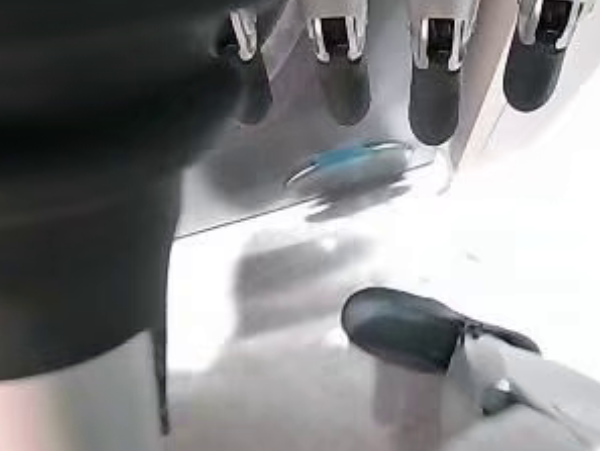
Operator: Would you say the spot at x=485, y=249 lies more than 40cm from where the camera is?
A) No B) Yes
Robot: B) Yes
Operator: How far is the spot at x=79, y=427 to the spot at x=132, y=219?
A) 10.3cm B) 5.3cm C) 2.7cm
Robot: C) 2.7cm
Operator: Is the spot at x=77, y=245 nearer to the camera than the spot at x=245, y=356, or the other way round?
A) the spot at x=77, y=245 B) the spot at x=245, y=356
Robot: A) the spot at x=77, y=245
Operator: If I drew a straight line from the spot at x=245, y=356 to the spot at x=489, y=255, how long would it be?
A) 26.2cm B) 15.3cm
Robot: A) 26.2cm
